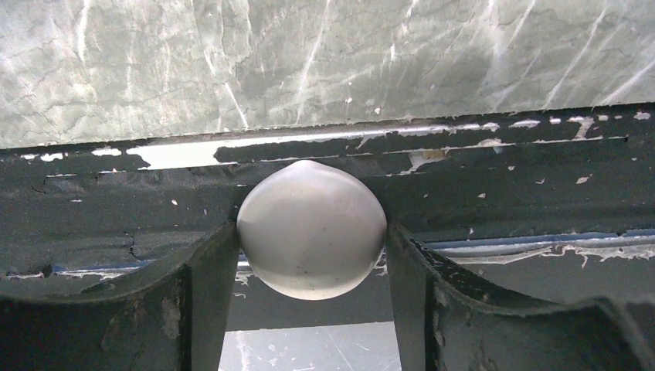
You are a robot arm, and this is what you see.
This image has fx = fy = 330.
Is the white round dome's width under 110 mm?
yes
Find the depth of the white round dome.
131 mm
